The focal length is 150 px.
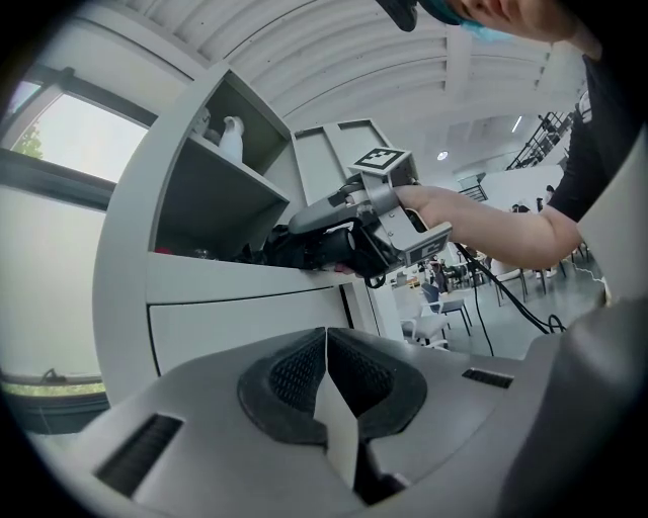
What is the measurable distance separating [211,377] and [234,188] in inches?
12.32

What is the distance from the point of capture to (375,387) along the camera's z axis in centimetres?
6.1

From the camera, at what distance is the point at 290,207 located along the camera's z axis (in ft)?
1.102

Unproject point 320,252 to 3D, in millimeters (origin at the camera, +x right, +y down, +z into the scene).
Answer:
(-5, -7, 197)

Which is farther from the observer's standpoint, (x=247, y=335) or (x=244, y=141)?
(x=244, y=141)

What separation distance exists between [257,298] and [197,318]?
52 mm

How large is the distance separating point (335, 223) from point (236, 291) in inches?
4.93

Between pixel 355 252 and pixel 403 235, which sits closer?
pixel 403 235

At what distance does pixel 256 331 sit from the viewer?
0.350ft

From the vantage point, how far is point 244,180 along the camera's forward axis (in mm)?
248

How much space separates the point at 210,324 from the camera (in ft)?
0.253

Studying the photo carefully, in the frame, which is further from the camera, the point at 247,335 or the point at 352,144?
the point at 352,144

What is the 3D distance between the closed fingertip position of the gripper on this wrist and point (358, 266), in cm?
10.1

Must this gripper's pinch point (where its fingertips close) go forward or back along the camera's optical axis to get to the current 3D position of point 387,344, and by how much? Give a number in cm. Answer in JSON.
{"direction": "back", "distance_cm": 3.0}

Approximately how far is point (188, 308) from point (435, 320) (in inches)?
74.78

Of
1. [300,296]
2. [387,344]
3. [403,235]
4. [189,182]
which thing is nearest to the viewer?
[387,344]

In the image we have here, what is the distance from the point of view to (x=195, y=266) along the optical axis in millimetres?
82

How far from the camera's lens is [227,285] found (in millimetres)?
99

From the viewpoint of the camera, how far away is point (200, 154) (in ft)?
0.537

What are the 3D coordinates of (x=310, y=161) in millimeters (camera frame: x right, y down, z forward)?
(-35, -238, 337)

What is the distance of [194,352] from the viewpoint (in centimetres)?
6.2

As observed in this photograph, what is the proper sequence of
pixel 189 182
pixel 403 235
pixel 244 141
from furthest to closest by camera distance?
pixel 244 141, pixel 189 182, pixel 403 235

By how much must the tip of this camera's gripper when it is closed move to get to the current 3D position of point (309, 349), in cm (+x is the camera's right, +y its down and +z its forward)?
(-1.7, 0.3, -2.5)

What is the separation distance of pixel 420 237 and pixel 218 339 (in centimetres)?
18.0

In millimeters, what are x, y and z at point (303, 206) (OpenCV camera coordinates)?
(-46, -111, 317)

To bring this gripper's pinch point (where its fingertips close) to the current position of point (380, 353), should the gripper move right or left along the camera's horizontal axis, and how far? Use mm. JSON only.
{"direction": "right", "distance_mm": 21}

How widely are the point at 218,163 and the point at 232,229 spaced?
238mm
